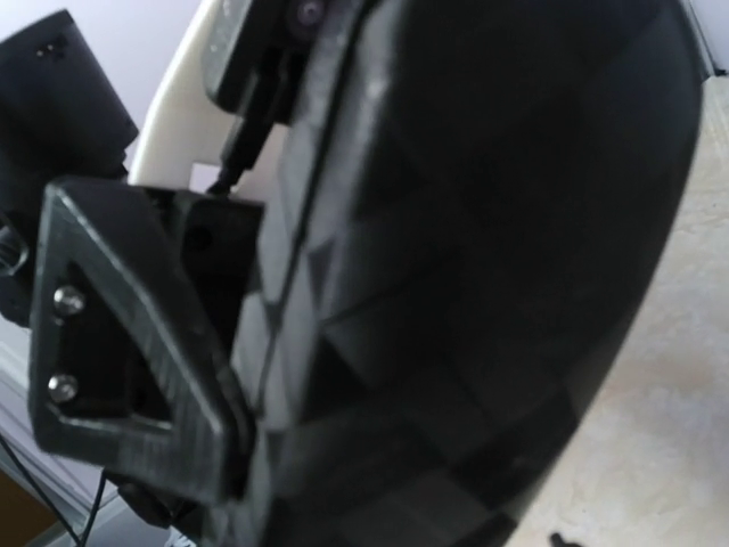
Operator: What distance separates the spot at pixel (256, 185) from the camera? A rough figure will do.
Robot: 176mm
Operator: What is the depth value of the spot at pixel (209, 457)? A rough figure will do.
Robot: 85mm
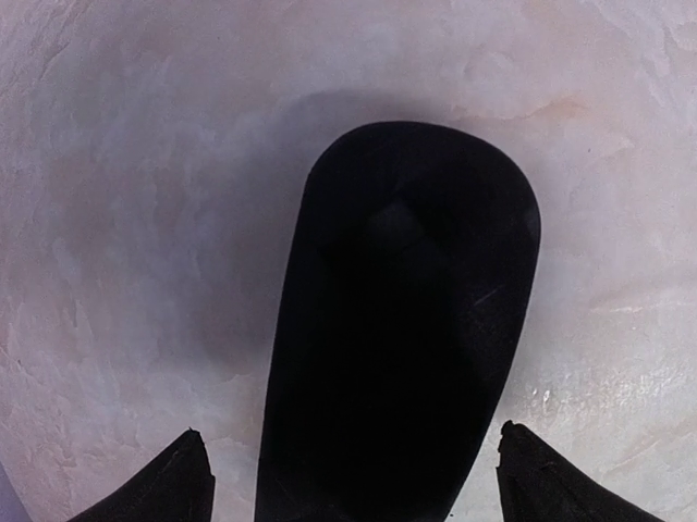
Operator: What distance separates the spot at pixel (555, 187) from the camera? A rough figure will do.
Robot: 105mm
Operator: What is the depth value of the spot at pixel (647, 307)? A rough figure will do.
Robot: 102mm
